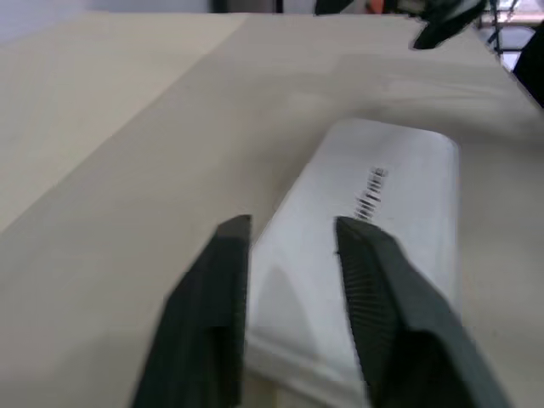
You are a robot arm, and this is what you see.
1. Which object, the point at (188, 70) or the point at (360, 231), has more distance to the camera?
point at (188, 70)
2. What depth does the camera see the point at (108, 140) at (inches)? Round it. Digits only.
13
3. Find the real distance, not the image one, between the point at (356, 344) and the point at (108, 140). Report lengths in inches. Round it. Digits only.
13
4. Estimate how far from the lens the point at (291, 281) is. Report lengths in inches. Round it. Digits only.
5
5. What distance separates the point at (365, 205) from the point at (291, 281) (inches)? Round it. Digits only.
2
